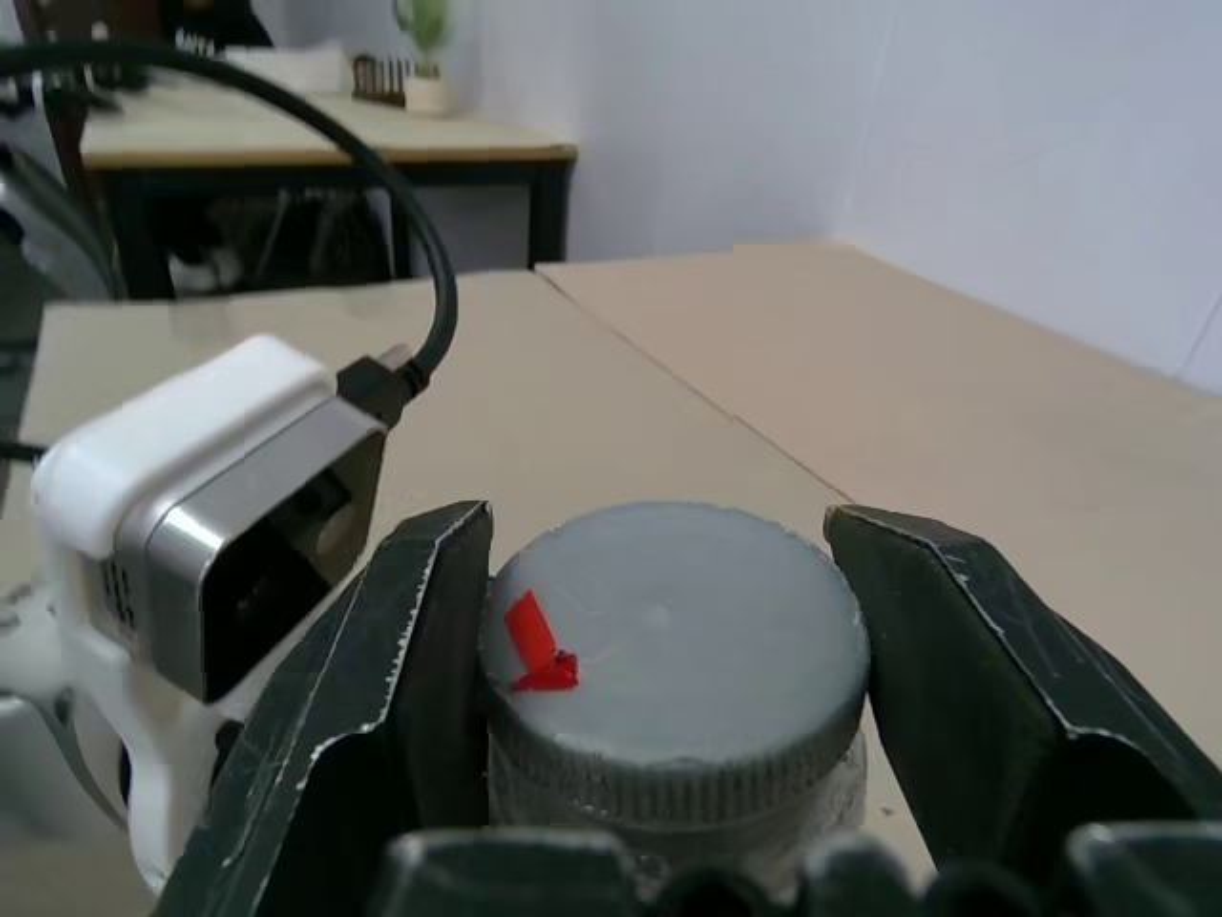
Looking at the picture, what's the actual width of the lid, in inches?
Somewhere near 1.6 inches.
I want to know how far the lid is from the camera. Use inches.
Roughly 3.2 inches from the viewpoint.
